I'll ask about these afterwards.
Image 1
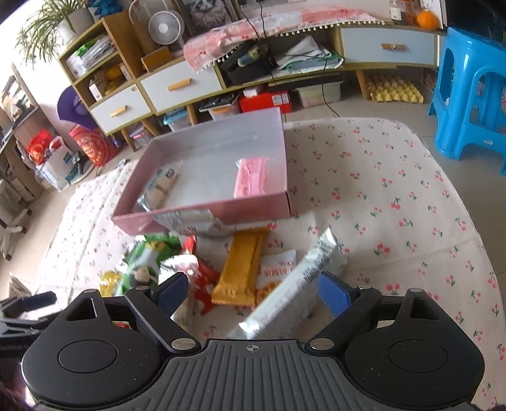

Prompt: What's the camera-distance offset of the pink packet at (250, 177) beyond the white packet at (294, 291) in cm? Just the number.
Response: 10.9

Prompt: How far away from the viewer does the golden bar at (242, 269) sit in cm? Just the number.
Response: 22.0

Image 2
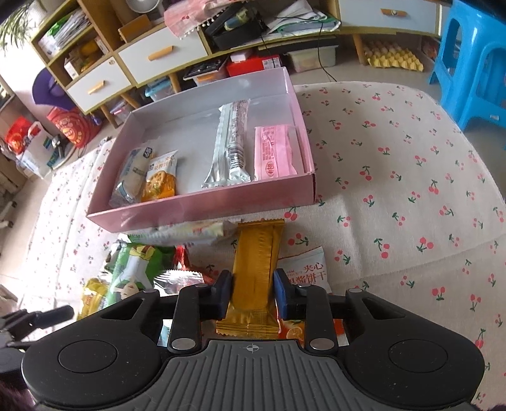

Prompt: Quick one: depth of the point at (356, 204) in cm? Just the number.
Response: 20.1

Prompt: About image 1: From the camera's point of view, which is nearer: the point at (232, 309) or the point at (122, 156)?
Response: point at (232, 309)

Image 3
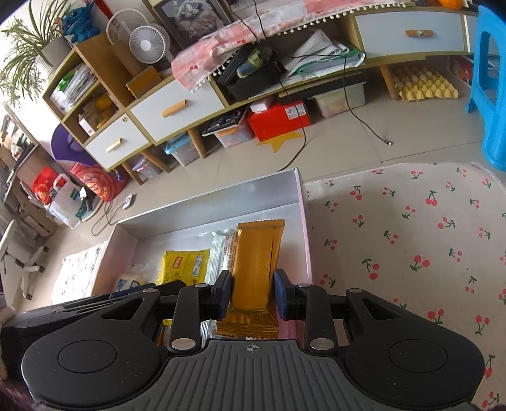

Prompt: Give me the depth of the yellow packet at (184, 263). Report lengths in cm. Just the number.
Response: 21.7

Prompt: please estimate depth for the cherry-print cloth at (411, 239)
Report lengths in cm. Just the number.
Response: 16.3

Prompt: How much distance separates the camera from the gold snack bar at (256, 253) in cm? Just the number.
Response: 13.4

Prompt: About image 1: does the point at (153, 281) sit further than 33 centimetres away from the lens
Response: No.

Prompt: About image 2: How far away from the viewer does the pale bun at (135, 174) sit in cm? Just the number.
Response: 26.6

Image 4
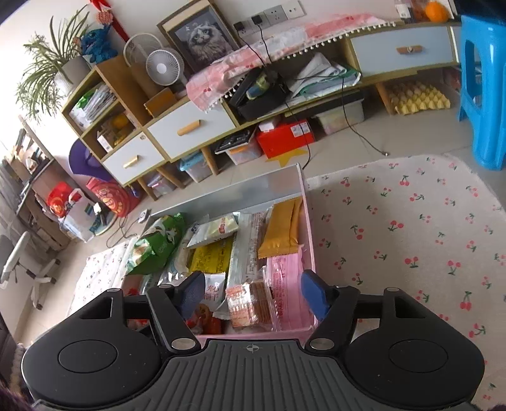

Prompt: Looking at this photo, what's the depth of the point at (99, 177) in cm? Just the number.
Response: 117.7

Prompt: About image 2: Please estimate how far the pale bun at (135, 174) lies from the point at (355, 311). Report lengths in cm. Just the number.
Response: 28.2

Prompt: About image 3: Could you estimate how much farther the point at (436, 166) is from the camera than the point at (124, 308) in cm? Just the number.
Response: 11.3

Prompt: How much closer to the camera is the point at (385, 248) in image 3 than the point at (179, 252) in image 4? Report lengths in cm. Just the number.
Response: 11.2

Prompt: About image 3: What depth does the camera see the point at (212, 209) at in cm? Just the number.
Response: 25.3

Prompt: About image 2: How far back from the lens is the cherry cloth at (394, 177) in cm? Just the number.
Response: 20.2

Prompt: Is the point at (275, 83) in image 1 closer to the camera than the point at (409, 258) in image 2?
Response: No.

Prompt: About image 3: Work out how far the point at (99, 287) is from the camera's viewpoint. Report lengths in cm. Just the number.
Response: 23.5

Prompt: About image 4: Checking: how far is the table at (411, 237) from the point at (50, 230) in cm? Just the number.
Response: 269.2

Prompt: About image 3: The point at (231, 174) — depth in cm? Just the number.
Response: 88.2

